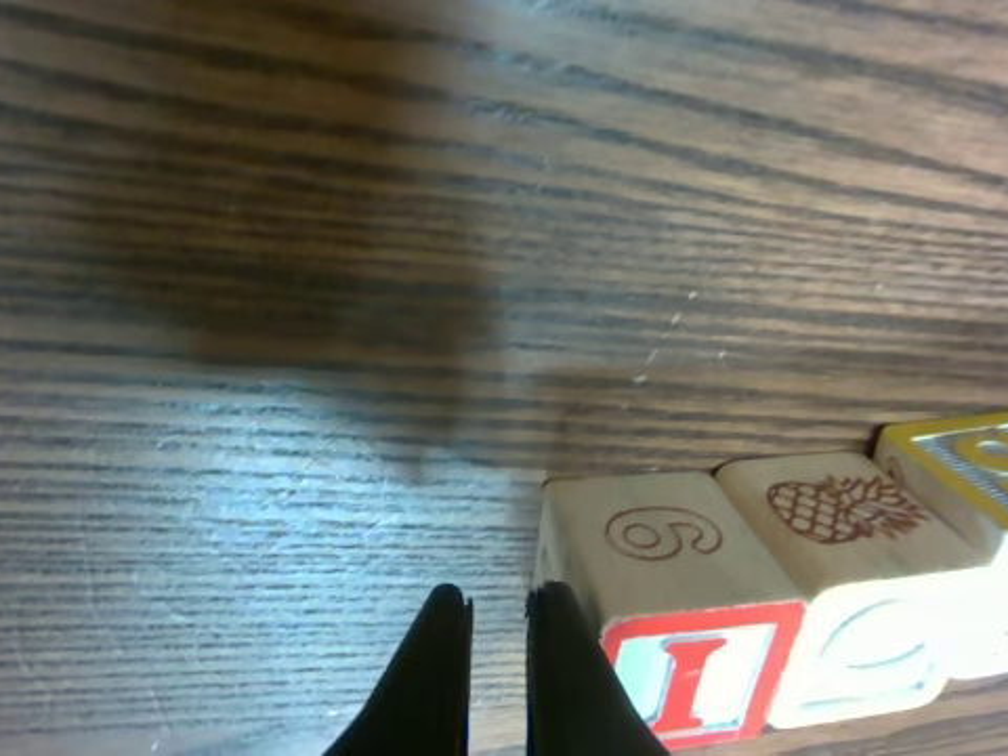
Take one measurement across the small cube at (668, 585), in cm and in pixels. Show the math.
Actual span: about 4.3 cm
Edge pixels: (585, 479), (765, 711)
Apparent span = sqrt((765 - 585)^2 + (711 - 479)^2) = 294 px
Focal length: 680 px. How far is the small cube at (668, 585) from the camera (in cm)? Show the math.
Depth = focal length * actual span / apparent span = 680 * 4.3 / 294 = 9.9 cm
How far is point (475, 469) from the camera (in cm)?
10.9
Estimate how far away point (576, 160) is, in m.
0.089
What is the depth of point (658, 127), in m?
0.089
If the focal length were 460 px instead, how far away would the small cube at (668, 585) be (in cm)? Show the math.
Depth = focal length * actual span / apparent span = 460 * 4.3 / 294 = 6.7 cm
